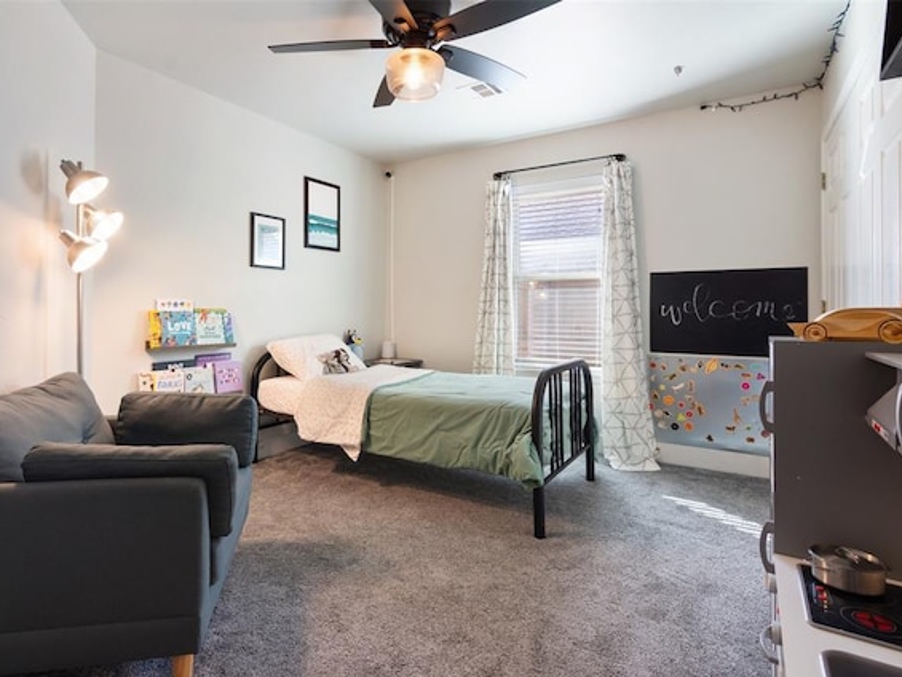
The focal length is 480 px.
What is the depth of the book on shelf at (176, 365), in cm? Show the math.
Endpoints: (150, 367), (196, 363)
True size ~ 30.5 cm
Size in pixels = sqrt((196 - 150)**2 + (367 - 363)**2) = 46 px
Depth = focal length * true size / size in pixels = 480 * 30.5 / 46 = 318.3 cm
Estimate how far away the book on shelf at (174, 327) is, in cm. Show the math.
Endpoints: (147, 329), (195, 329)
True size ~ 31.4 cm
Size in pixels = 195 - 147 = 48 px
Depth = focal length * true size / size in pixels = 480 * 31.4 / 48 = 314.0 cm
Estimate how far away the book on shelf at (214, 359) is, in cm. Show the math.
Endpoints: (194, 361), (232, 356)
True size ~ 27.0 cm
Size in pixels = sqrt((232 - 194)**2 + (361 - 356)**2) = 38 px
Depth = focal length * true size / size in pixels = 480 * 27.0 / 38 = 341.1 cm
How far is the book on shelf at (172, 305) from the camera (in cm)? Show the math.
Endpoints: (154, 305), (194, 305)
True size ~ 26.1 cm
Size in pixels = 194 - 154 = 40 px
Depth = focal length * true size / size in pixels = 480 * 26.1 / 40 = 313.2 cm
